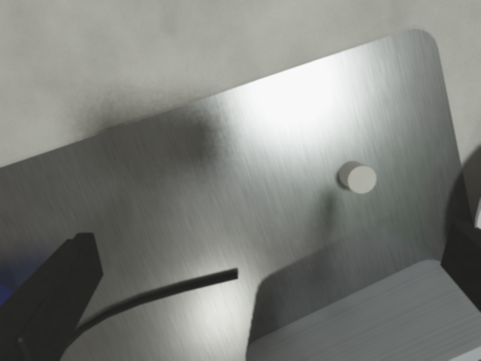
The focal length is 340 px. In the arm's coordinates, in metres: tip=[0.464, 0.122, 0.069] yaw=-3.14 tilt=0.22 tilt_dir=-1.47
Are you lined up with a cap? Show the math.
Cap: at (357, 177)
Going straight down, the gripper lands at: (258, 177)
Gap right in the image ≈ 0.057 m
Gap up in the image ≈ 0.003 m
Image right, in the arm's axes = (cos(yaw), sin(yaw)) = (cos(-3.14), sin(-3.14)) = (-1.000, -0.002)
Image up, in the arm's axes = (-sin(yaw), cos(yaw)) = (0.002, -1.000)
Move = gap right · image right + gap up · image up = 0.057 · (-1.000, -0.002) + 0.003 · (0.002, -1.000) = (-0.057, -0.003) m
New position = tip + move = (0.464, 0.122) + (-0.057, -0.003) = (0.407, 0.119) m
Length of the move = √((-0.057)² + (-0.003)²) = 0.057 m
Lined up (within 0.02 m)? 0.057 ≥ 0.02, so no
